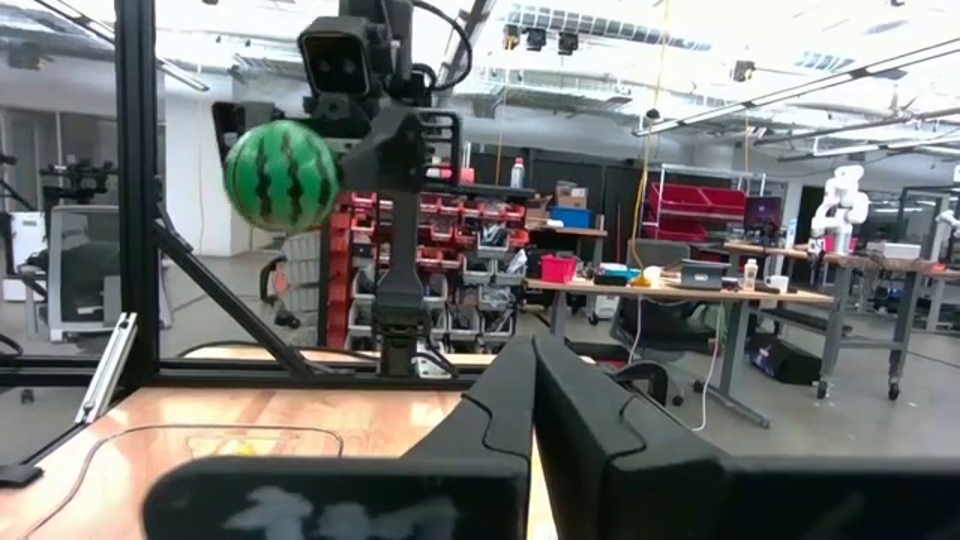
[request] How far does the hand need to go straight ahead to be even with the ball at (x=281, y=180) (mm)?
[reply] About 164 millimetres along the axis.
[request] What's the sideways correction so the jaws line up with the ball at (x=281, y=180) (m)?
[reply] Should be 0.119 metres left.
